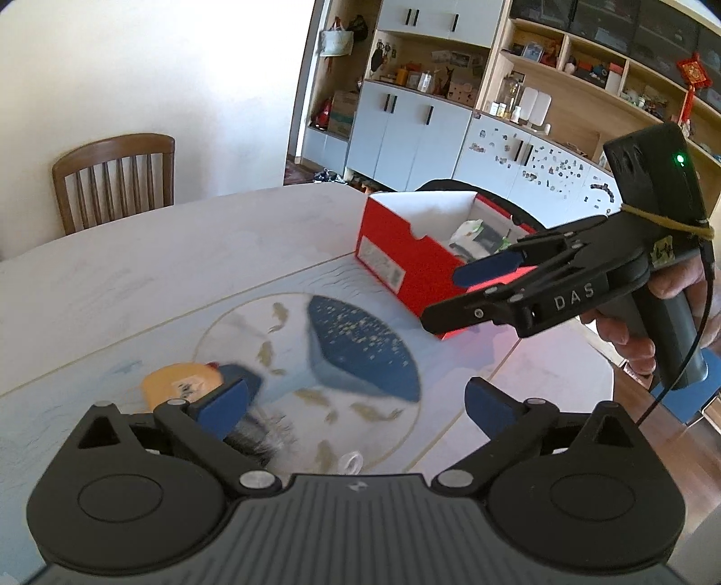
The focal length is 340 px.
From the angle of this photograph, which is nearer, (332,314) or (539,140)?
(332,314)

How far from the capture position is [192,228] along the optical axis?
0.508 meters

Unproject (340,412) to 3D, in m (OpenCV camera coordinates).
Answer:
(-0.015, 0.108, 0.313)

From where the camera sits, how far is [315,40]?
7.729ft

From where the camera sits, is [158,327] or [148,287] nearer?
[158,327]

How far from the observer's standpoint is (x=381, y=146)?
2.412 meters

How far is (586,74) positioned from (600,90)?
0.166 metres

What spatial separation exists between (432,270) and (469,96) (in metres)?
2.153

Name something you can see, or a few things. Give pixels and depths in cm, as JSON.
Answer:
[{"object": "bottle", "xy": [180, 386], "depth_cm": 24.1}]

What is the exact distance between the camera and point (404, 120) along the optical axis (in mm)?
2186

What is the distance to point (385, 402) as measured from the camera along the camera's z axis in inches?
13.14

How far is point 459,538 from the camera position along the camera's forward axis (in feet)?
0.135

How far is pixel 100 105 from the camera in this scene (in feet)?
2.289

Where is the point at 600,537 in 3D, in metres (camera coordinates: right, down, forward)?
(0.042, 0.041, 0.036)

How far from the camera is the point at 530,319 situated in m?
0.140

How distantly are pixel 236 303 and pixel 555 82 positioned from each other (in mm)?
2345

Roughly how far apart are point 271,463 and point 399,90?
2530 millimetres
